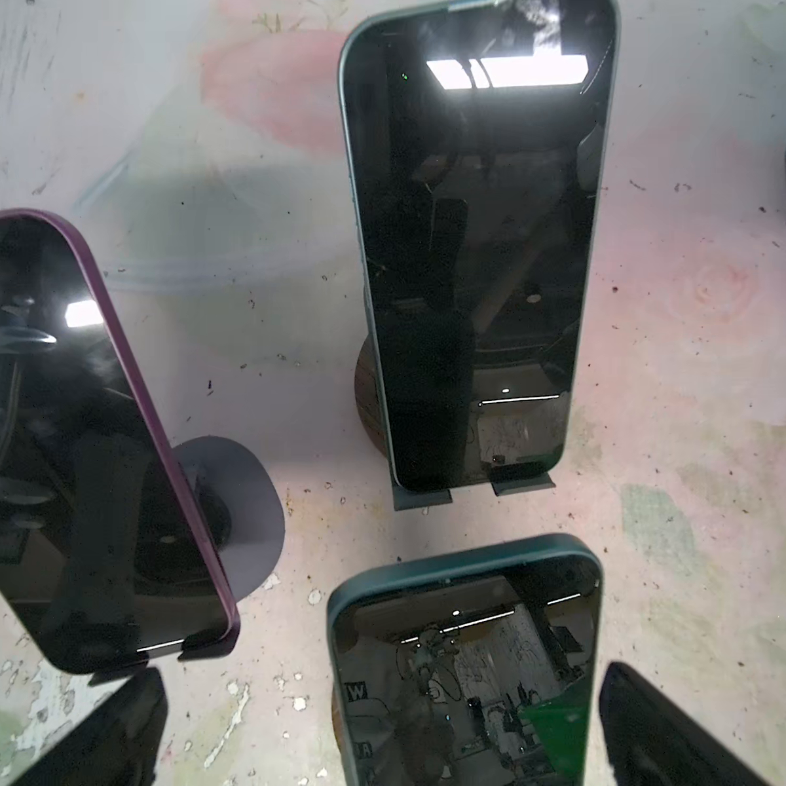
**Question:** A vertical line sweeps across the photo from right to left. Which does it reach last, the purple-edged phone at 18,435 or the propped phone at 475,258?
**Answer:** the purple-edged phone

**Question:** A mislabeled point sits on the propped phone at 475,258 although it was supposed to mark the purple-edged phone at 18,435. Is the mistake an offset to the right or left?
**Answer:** right

